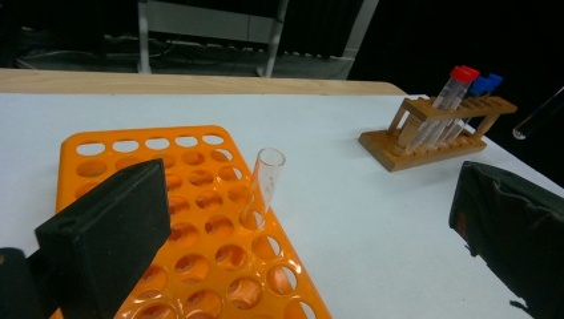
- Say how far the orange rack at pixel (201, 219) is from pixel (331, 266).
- 118 mm
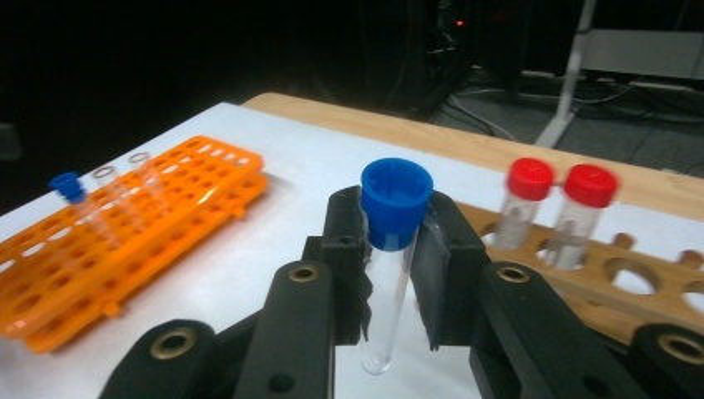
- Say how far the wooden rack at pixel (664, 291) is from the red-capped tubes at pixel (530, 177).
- 79 mm
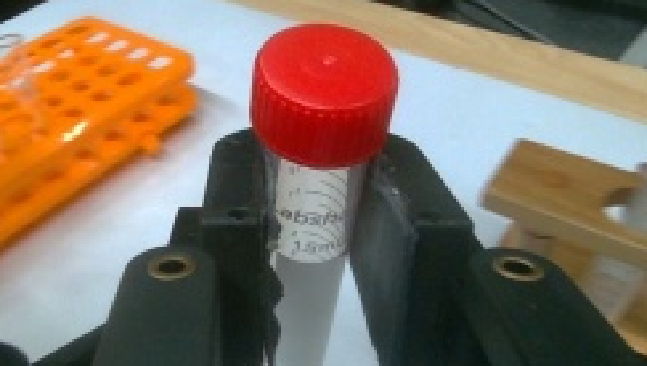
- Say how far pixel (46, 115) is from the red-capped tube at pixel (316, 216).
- 279 mm
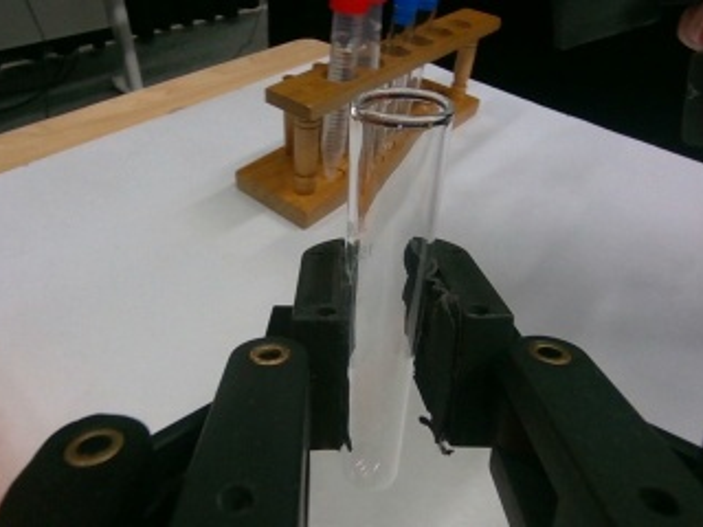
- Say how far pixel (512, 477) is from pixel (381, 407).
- 34 mm
